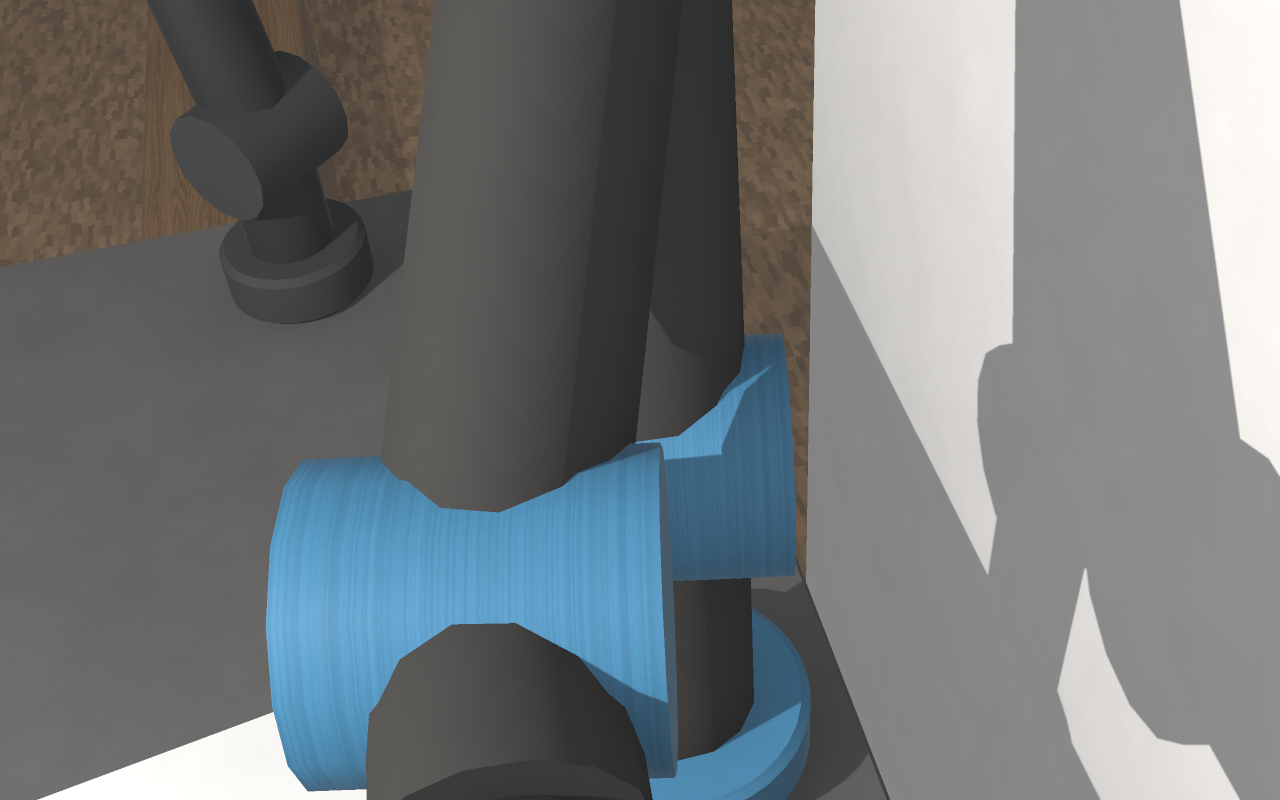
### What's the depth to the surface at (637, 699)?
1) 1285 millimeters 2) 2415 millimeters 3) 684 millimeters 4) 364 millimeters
4

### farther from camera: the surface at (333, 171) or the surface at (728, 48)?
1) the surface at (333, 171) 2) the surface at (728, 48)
1

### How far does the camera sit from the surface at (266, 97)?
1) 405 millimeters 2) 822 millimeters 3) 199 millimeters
2

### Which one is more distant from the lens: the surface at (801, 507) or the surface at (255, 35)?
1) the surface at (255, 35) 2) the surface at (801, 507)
2

